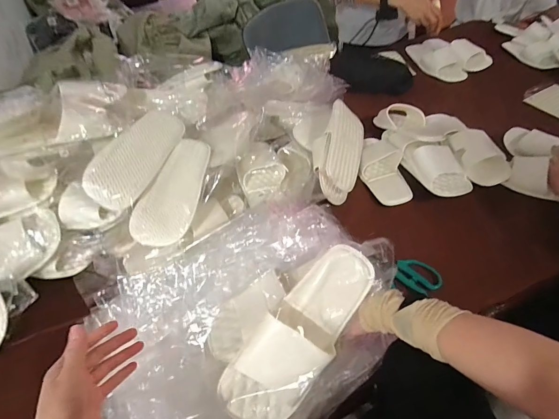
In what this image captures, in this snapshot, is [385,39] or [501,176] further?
[385,39]

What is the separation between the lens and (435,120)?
2.628ft

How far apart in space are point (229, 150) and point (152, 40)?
179.0 centimetres

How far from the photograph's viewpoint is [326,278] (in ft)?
1.569

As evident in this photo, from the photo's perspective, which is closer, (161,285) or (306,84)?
(161,285)

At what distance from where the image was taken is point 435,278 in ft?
1.885

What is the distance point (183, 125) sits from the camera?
730mm

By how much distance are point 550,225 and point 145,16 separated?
2.329 m

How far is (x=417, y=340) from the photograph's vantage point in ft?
1.301

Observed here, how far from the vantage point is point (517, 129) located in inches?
30.63

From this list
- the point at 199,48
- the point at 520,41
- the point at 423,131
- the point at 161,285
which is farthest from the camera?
the point at 199,48

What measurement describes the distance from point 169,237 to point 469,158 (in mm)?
649

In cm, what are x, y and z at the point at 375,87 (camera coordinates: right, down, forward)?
(30.2, -38.3, 101.5)

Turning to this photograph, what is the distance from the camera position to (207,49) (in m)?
1.991

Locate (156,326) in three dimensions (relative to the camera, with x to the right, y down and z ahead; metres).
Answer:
(-0.184, 0.178, 0.528)

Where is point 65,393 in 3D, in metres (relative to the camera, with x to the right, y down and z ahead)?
(-0.217, 0.189, 0.367)

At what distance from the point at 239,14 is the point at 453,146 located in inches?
75.93

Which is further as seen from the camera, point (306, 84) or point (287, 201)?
point (306, 84)

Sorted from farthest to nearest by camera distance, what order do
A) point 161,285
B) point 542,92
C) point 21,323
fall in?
point 542,92
point 21,323
point 161,285

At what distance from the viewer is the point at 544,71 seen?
1008mm

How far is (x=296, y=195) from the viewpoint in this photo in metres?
0.740

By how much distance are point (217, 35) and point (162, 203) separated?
1.862 metres

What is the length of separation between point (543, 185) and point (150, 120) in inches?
33.15
